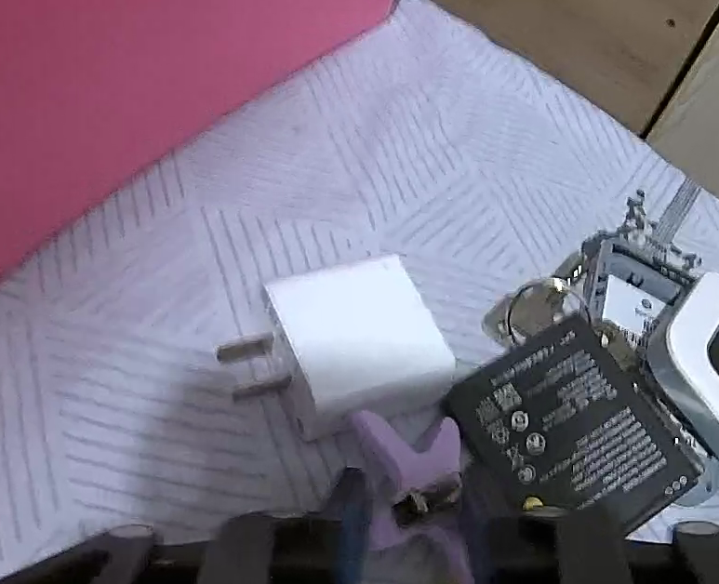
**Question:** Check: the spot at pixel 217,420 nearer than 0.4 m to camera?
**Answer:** Yes

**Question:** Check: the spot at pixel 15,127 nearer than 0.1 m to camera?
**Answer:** No

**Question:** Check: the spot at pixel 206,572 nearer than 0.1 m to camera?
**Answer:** Yes

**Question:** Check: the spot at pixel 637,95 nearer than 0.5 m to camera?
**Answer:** No

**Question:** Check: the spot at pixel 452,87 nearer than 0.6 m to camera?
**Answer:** Yes

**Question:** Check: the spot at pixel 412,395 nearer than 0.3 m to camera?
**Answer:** Yes

